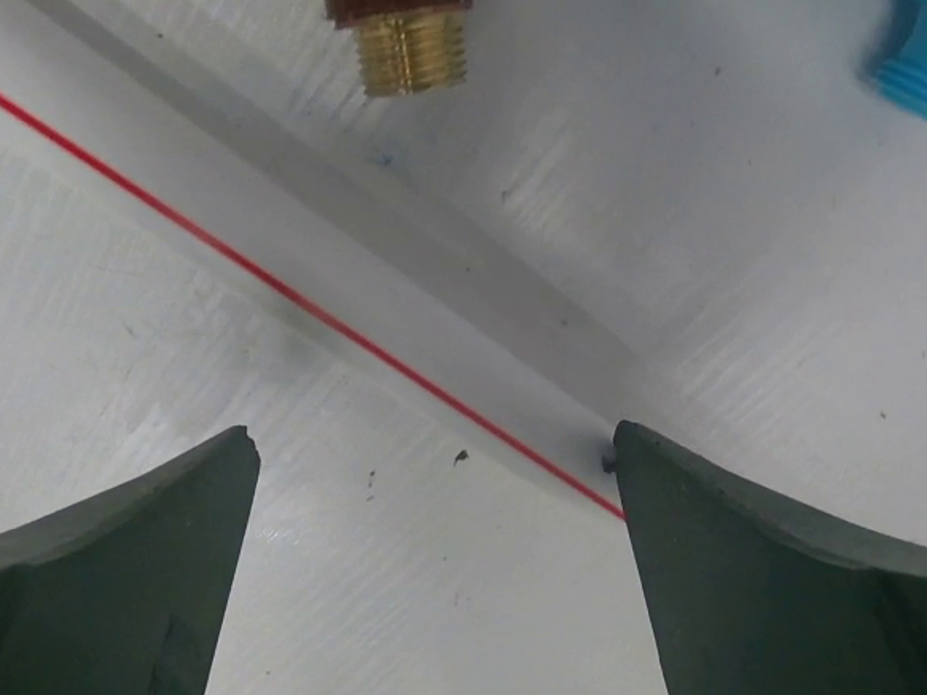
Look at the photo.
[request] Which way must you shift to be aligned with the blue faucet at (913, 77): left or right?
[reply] Right, as far as I can tell.
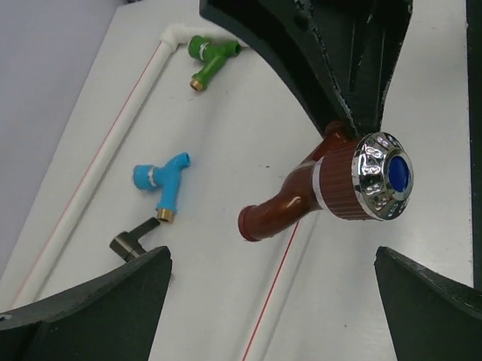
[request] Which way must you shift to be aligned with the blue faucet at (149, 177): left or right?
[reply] Left, as far as I can tell.
